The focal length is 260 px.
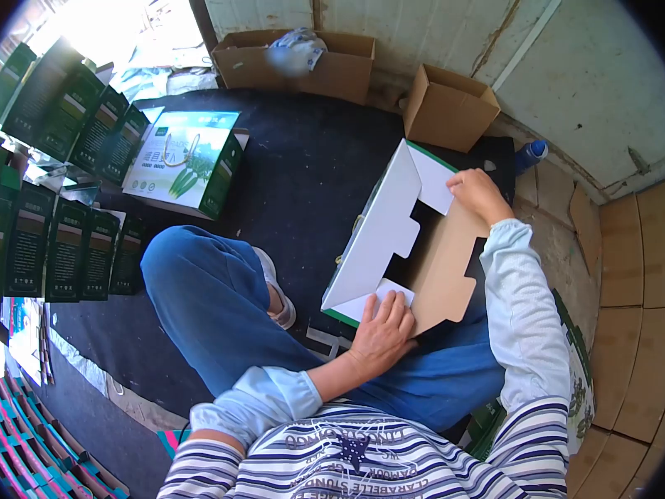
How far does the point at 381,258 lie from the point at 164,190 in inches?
24.89

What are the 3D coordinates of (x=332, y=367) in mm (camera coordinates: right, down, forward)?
(1, 165, 334)

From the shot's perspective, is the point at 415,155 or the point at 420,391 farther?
the point at 415,155

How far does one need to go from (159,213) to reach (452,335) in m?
0.929

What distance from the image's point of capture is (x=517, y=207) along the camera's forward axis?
0.761m

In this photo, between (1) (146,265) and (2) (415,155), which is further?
(2) (415,155)

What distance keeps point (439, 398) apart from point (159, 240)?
1.570 feet

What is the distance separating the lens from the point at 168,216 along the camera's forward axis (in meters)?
0.732

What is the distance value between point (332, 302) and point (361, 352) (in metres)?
0.094

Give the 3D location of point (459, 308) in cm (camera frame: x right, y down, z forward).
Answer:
(18.2, 8.2, 32.7)

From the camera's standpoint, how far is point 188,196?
2.010ft

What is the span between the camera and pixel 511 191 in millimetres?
742

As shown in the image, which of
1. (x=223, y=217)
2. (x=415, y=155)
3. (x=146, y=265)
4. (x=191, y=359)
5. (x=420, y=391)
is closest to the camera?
(x=146, y=265)

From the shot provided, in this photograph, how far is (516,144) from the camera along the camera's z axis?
700mm

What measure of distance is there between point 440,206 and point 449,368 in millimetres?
288

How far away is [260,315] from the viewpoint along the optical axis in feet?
1.135

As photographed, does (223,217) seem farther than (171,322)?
Yes

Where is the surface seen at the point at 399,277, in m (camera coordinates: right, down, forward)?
(0.127, 0.052, 0.469)

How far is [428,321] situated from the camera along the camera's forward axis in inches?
14.22

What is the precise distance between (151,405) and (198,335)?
721mm

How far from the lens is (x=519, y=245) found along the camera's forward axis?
26.0 cm

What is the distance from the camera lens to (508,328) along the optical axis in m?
0.252

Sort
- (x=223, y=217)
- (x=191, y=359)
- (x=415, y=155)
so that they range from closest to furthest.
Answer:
1. (x=191, y=359)
2. (x=415, y=155)
3. (x=223, y=217)
